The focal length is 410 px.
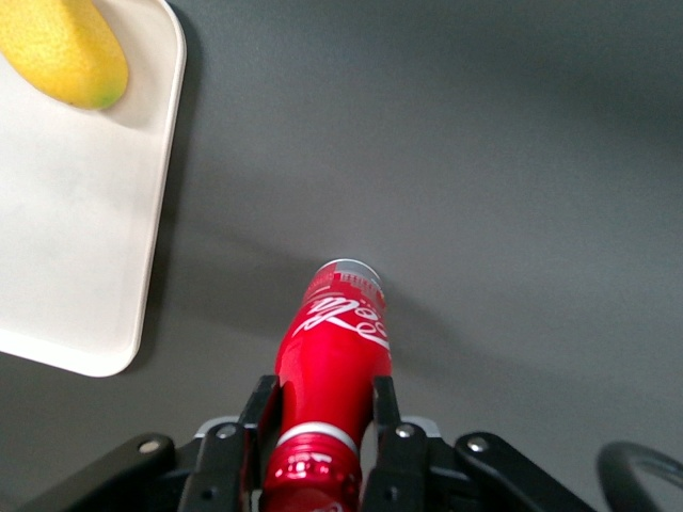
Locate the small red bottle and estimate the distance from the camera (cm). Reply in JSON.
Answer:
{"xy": [332, 368], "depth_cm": 14.7}

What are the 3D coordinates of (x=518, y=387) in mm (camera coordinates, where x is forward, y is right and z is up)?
(294, 123, -94)

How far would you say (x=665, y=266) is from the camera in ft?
0.875

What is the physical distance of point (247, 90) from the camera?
0.843 feet

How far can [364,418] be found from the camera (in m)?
0.139

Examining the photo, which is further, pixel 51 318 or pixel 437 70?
pixel 51 318

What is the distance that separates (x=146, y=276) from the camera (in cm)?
28.6

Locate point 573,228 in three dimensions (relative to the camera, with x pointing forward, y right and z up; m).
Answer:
(0.265, 0.147, 0.018)

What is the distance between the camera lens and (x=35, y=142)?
272 mm

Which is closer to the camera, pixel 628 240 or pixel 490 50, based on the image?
pixel 490 50

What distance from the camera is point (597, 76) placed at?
0.796 ft

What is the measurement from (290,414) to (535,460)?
10.20 inches

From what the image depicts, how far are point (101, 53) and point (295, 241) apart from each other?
6.02 inches

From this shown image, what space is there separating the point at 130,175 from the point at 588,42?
0.297 m

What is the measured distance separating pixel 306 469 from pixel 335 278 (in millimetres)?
131

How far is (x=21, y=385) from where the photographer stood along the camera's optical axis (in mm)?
319

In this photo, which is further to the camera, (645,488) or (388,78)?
(645,488)

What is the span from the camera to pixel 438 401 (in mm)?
300
